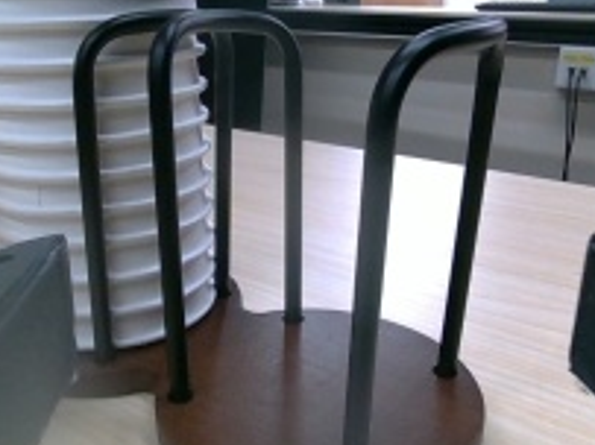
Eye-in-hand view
lens-to-surface at (520, 141) distance:
58.6 in
depth order the surface at (259, 194) vs the surface at (200, 147) - farther:
the surface at (259, 194)
closest between the surface at (153, 115) and the surface at (36, 305):
the surface at (36, 305)
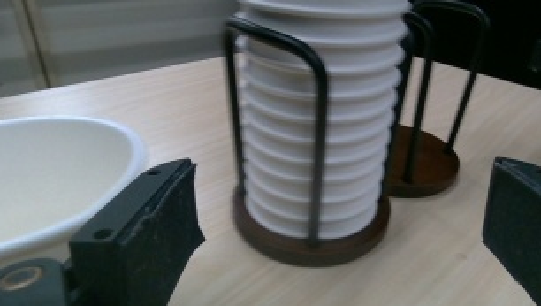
lens-to-surface at (191, 69) distance:
21.3 in
depth order the surface at (151, 112) vs the surface at (246, 250) - farther:
the surface at (151, 112)
closest between the surface at (175, 103) and the surface at (304, 158):
the surface at (304, 158)
